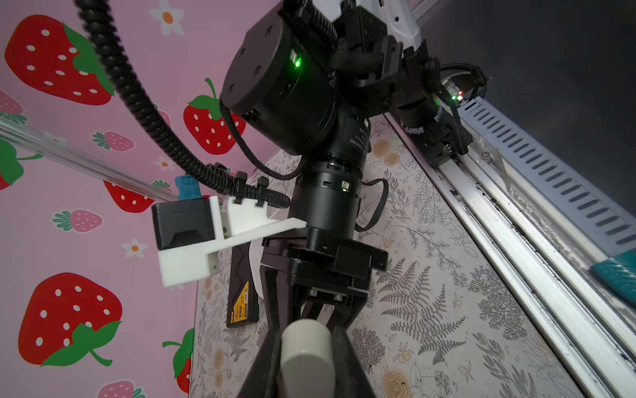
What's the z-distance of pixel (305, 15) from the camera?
15.2cm
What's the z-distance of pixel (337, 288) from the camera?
14.9cm
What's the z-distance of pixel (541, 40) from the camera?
38.3cm
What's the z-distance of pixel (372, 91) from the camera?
19.7cm
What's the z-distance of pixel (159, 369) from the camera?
54.1cm
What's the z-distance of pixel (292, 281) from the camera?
13.7cm
